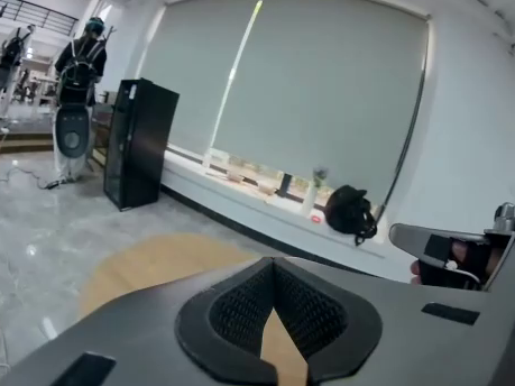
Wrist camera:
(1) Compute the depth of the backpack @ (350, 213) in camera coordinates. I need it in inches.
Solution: 44.0
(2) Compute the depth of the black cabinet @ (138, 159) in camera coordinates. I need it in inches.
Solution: 45.1
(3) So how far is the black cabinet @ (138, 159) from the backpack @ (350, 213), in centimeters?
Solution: 164.4
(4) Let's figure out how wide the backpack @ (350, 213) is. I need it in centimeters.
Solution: 33.2
